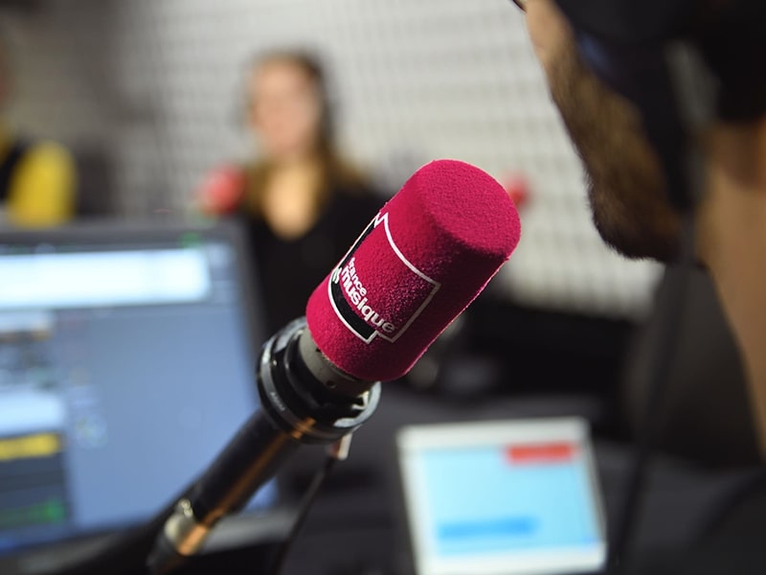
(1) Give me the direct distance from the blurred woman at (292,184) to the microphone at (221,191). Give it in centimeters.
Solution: Roughly 19.7 cm.
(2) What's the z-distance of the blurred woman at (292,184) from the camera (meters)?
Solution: Roughly 2.604 m.
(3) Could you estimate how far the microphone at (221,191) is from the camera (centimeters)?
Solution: Roughly 244.6 cm.
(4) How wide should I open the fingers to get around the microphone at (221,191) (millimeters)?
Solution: Roughly 75 mm.
